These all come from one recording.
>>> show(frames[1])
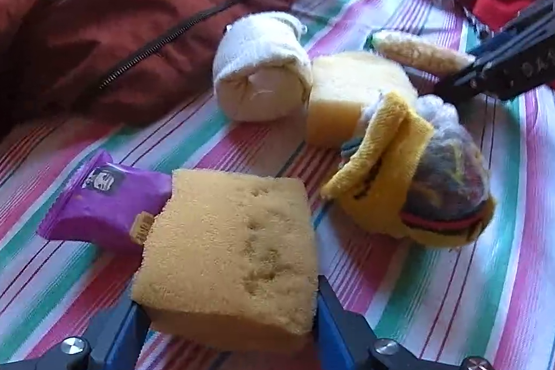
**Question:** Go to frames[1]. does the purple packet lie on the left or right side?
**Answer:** left

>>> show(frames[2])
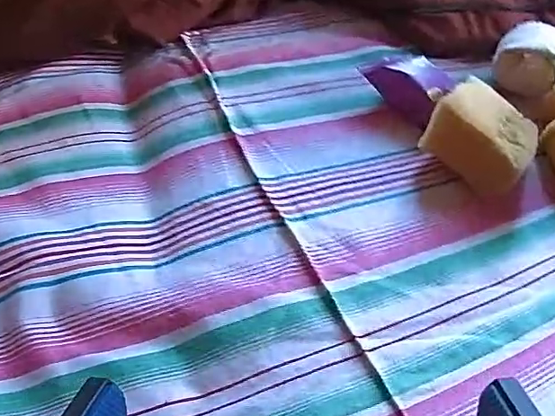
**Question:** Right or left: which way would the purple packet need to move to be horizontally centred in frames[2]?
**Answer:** left

